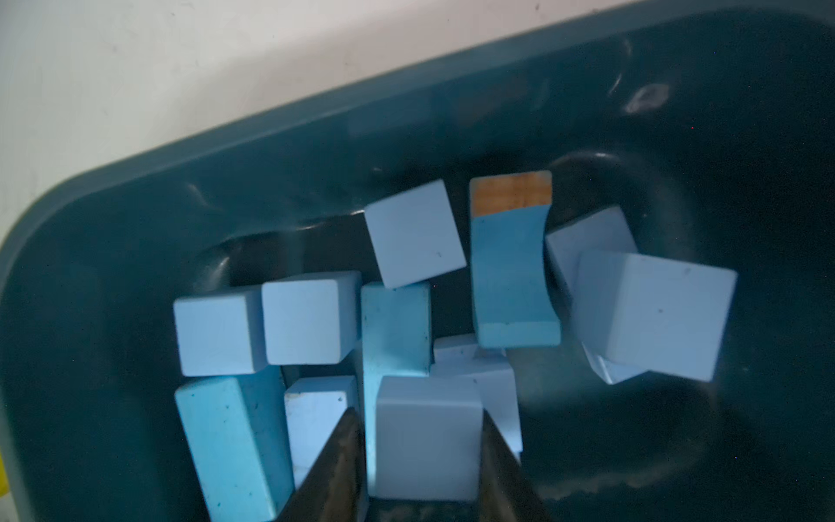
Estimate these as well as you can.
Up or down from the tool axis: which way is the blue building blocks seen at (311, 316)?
In the gripper's frame, the vertical direction toward the blue building blocks seen at (311, 316) is up.
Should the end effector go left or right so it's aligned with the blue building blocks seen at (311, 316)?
For the blue building blocks seen at (311, 316), it's left.
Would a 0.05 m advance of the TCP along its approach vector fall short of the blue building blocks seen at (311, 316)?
no
